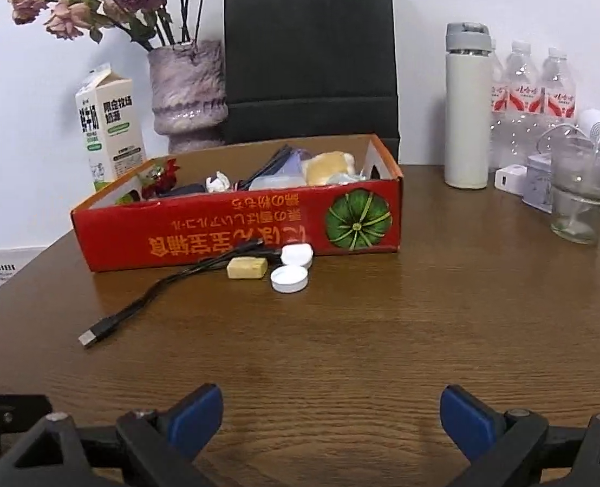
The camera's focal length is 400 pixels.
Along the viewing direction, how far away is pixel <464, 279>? 313 millimetres
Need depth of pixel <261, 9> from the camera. 523 millimetres
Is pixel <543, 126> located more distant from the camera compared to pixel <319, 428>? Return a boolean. true
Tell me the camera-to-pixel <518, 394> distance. 195 millimetres
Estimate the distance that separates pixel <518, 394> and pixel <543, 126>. 516 millimetres
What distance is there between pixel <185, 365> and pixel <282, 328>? 73 millimetres
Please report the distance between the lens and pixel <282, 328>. 278 millimetres
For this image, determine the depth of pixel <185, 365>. 251 millimetres
